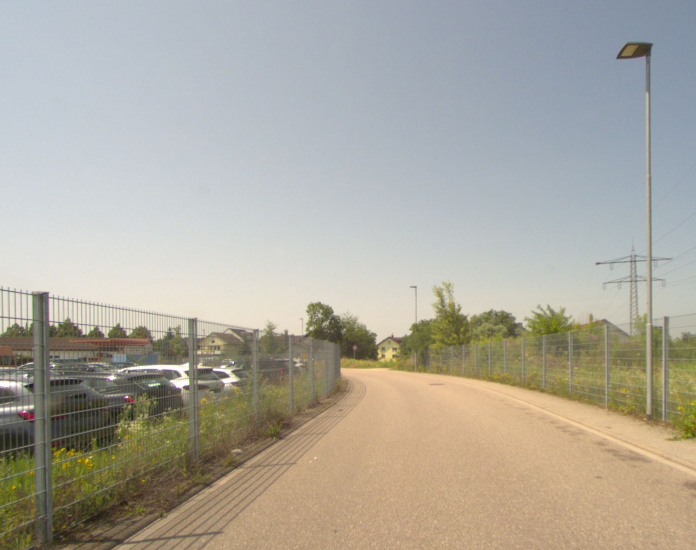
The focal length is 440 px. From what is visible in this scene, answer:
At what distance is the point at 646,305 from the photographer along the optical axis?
7906 mm

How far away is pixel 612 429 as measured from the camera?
296 inches

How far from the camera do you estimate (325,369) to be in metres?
15.6

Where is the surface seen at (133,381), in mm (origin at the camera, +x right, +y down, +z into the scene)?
(-2310, 1185, 5037)

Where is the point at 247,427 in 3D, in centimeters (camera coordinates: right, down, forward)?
(-185, 282, 812)

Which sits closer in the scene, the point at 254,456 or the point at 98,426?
the point at 98,426

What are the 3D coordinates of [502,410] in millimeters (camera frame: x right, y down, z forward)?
(4316, 3687, 11253)

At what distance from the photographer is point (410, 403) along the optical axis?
45.5 feet

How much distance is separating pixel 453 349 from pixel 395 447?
23278mm

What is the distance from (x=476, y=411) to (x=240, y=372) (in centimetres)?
667

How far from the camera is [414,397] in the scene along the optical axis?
15.8 m

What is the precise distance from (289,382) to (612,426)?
296 inches

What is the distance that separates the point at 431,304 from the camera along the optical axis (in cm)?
3416

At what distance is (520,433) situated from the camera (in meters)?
7.91

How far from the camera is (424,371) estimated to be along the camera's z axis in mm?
36120

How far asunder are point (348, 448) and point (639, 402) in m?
6.56

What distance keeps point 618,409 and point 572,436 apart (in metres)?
2.95

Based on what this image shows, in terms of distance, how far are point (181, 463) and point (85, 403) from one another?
1856 mm

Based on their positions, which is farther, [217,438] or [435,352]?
[435,352]

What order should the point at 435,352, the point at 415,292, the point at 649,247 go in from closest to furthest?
the point at 649,247, the point at 435,352, the point at 415,292

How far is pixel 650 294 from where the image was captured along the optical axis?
26.1 feet

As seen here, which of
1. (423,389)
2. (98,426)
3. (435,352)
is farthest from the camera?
(435,352)

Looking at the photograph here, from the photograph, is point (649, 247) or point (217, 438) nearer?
point (217, 438)
